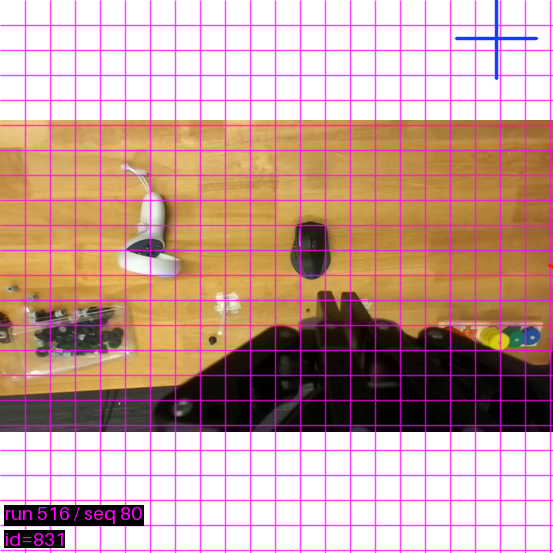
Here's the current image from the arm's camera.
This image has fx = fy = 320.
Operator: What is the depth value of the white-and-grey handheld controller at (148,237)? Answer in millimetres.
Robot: 517
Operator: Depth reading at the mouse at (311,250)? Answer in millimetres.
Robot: 550
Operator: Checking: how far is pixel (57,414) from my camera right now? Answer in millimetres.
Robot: 1630
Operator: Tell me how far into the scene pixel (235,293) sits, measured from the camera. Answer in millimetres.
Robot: 596
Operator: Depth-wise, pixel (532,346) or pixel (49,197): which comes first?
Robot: pixel (49,197)
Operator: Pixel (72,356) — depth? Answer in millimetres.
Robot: 598
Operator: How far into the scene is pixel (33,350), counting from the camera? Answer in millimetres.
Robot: 594
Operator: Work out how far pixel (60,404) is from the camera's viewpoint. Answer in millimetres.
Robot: 1615
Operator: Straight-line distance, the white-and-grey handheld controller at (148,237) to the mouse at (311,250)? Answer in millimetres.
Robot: 270
